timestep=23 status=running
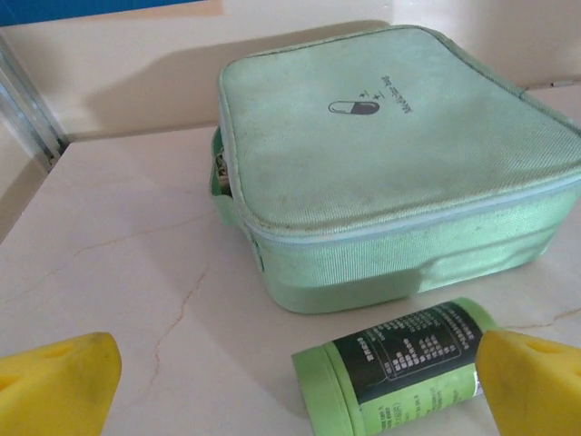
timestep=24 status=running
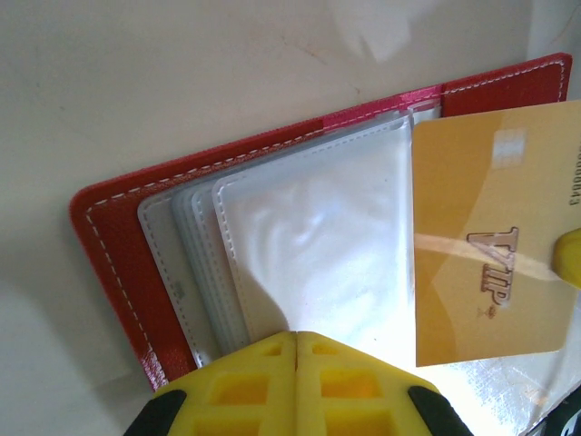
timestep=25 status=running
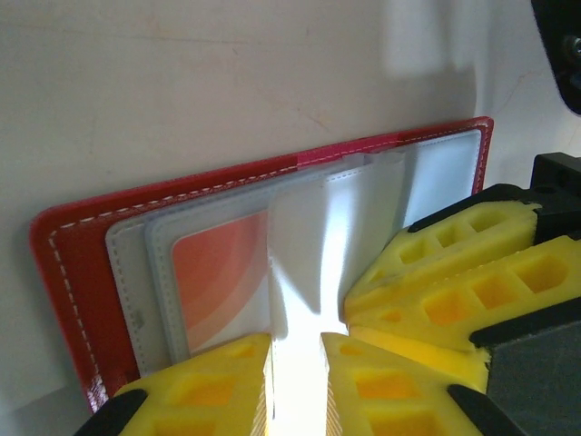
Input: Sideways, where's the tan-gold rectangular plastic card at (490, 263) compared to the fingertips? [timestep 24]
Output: 2.4 inches right
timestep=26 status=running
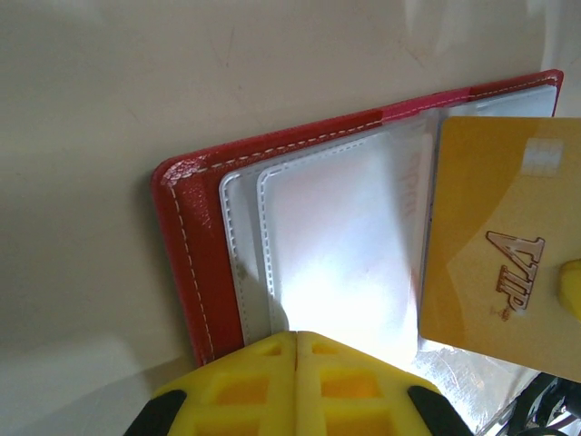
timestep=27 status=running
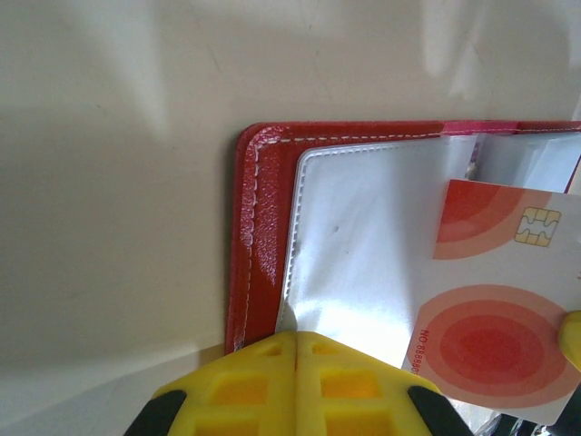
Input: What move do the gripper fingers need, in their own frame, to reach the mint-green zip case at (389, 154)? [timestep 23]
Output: 2.3 inches right; 0.4 inches up; 5.8 inches forward
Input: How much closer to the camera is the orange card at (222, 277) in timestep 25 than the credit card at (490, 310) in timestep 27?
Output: 1.3 inches
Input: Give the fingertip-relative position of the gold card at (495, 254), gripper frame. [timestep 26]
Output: 2.5 inches right; 0.5 inches up; 1.1 inches forward
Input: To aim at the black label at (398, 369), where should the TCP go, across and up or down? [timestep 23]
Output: 2.0 inches right; 2.7 inches down
